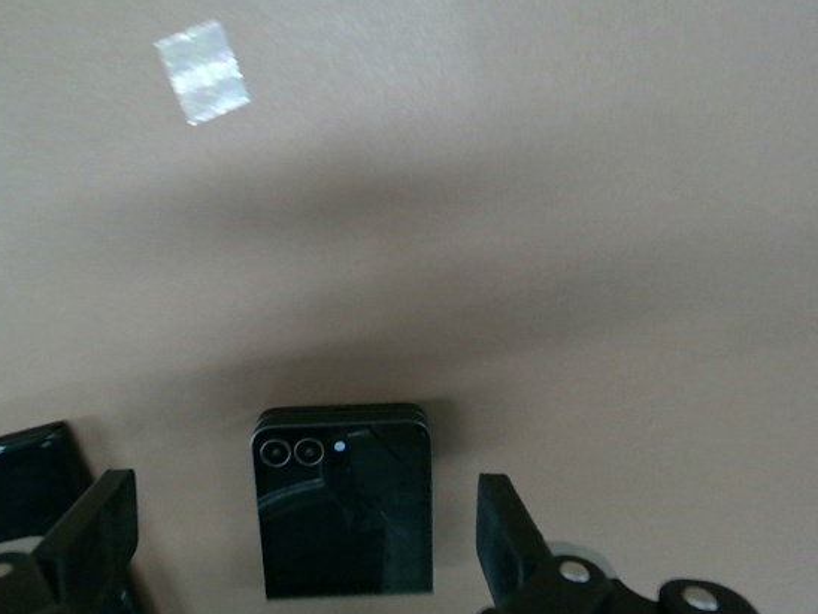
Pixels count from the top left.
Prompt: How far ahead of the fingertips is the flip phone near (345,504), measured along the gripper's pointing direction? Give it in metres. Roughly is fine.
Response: 0.07 metres.

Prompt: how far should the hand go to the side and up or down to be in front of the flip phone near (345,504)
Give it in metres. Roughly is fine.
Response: Right by 0.01 metres, then down by 0.04 metres.

